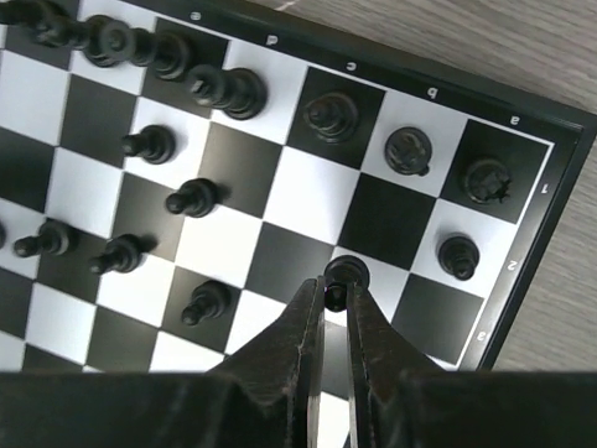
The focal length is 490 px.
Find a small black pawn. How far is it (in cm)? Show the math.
Pixel: (152, 144)
Opposite edges: (148, 126), (148, 162)
Apparent size = 162 − 126 = 36 px
True size ≈ 1.4 cm
Depth = focal length × true size / apparent size = 490 × 1.4 / 36 = 19.1 cm
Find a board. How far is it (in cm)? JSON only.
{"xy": [37, 119], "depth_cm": 20.1}
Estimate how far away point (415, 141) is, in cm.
16.9
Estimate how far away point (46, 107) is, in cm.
19.9
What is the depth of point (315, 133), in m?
0.18
